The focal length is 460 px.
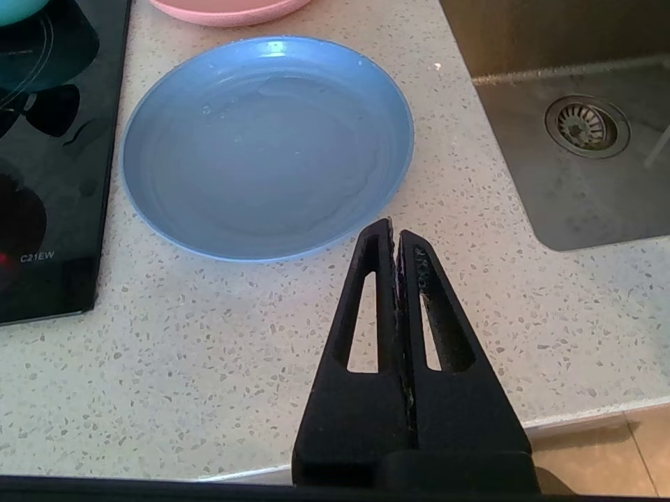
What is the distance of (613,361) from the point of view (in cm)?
26.8

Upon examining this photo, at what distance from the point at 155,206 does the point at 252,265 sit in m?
0.08

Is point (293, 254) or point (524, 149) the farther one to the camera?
point (524, 149)

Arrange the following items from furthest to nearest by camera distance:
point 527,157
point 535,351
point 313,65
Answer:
1. point 527,157
2. point 313,65
3. point 535,351

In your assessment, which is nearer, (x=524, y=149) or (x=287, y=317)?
(x=287, y=317)

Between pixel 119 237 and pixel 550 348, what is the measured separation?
0.986 ft

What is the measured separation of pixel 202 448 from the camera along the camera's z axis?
25.6 cm

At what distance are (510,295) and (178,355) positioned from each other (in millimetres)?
215

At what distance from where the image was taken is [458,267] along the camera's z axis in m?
0.30

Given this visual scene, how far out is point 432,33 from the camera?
16.73 inches

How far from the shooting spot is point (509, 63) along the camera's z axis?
681 millimetres

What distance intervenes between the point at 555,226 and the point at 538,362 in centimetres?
10.2

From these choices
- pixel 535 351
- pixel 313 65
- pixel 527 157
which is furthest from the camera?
pixel 527 157

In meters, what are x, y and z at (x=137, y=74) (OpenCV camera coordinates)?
(-0.177, -0.158, 0.410)

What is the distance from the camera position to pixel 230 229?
0.32 meters

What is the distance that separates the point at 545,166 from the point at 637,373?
0.41 m

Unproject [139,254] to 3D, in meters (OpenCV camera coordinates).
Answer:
(-0.137, 0.003, 0.320)

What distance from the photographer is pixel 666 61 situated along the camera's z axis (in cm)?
69.1

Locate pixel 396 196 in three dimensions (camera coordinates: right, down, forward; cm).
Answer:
(4.6, -4.0, 33.2)

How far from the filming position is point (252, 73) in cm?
39.5

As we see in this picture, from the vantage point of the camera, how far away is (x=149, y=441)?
0.26 metres

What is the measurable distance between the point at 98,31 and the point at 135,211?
22.2cm

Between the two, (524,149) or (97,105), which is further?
(524,149)
